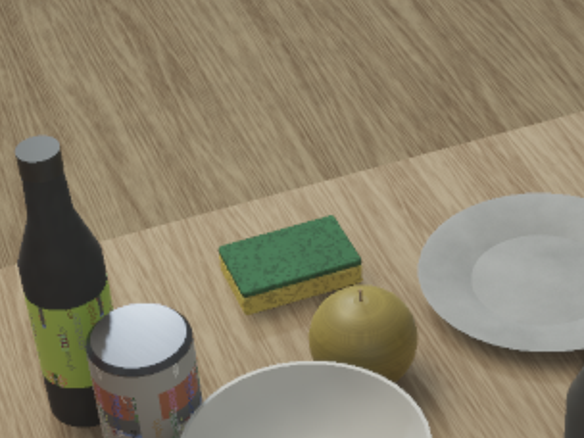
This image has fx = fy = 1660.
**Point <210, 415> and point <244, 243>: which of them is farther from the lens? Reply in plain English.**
Probably point <244, 243>.

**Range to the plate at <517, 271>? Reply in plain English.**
1.32 metres.

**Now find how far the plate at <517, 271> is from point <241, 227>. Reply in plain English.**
I get 0.24 metres.

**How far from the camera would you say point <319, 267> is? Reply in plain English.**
1.31 metres, roughly.

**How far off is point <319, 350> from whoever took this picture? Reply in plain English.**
1.20 metres or so.

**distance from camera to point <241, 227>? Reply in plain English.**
I'd say 1.40 metres.

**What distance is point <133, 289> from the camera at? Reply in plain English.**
Somewhere near 1.35 metres.

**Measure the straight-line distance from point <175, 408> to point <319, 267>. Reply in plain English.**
They're about 0.22 metres apart.

